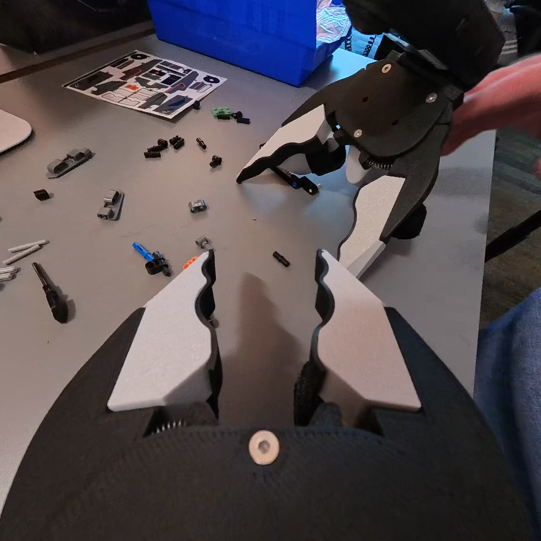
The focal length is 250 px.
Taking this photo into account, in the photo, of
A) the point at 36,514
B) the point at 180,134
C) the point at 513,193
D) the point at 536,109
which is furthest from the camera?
the point at 513,193

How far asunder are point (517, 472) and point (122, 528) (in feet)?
0.657

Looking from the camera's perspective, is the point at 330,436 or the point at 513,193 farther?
the point at 513,193

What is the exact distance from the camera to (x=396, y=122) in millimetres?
161

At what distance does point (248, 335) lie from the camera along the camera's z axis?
17.3 cm

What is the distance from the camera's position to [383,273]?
218 millimetres

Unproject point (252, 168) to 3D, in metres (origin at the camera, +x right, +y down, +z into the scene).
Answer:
(-0.018, -0.097, 0.236)

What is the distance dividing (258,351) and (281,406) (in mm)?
37

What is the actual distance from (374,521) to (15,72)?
538 millimetres

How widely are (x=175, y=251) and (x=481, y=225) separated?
312 mm

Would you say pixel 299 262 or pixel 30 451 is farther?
pixel 299 262

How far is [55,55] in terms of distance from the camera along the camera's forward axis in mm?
356

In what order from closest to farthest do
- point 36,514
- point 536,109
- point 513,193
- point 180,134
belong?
point 36,514, point 536,109, point 180,134, point 513,193

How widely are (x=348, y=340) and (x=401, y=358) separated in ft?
0.050

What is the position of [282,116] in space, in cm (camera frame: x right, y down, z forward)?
(1.6, -21.1, 34.1)

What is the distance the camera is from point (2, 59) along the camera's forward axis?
1.089ft

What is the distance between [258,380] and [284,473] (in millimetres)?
119

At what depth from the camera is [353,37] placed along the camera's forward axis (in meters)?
1.439

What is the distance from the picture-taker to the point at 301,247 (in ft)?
0.729

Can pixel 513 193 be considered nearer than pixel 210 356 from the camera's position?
No

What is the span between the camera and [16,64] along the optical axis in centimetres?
33.0

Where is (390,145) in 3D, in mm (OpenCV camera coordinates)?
(75, -79, 159)

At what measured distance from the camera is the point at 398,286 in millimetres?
212
